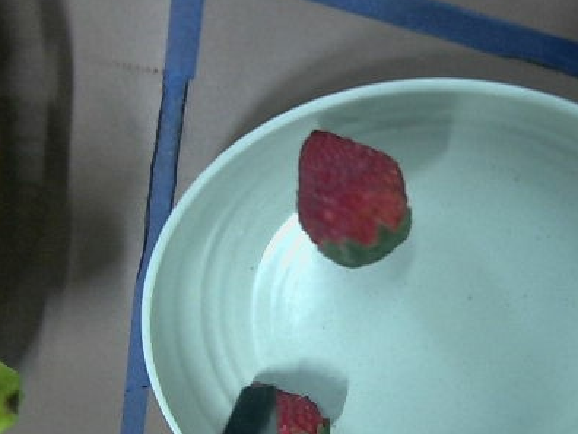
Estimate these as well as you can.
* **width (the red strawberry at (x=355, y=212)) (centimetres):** 3.1
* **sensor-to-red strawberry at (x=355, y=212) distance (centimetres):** 18.9
